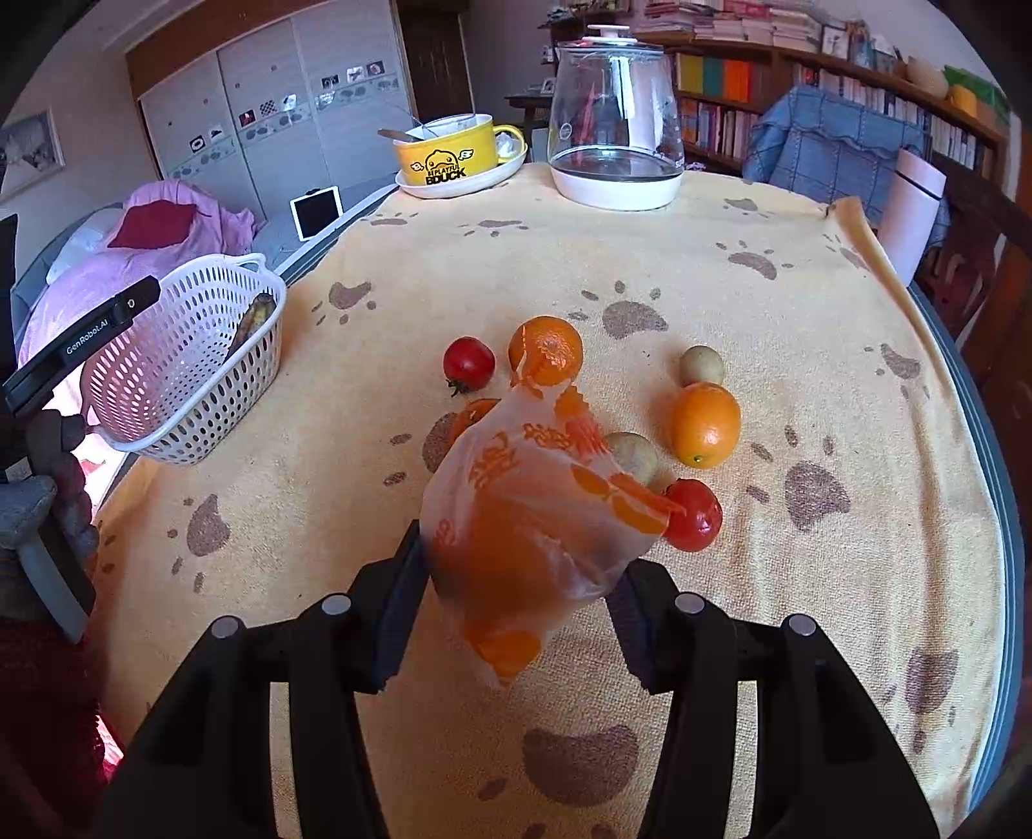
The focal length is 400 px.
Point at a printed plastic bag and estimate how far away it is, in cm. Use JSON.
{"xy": [532, 519], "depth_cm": 7.8}
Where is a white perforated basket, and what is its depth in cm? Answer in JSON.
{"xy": [188, 377], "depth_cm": 26.7}
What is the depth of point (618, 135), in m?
0.307
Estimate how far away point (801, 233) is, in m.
0.304
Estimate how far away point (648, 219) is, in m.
0.339
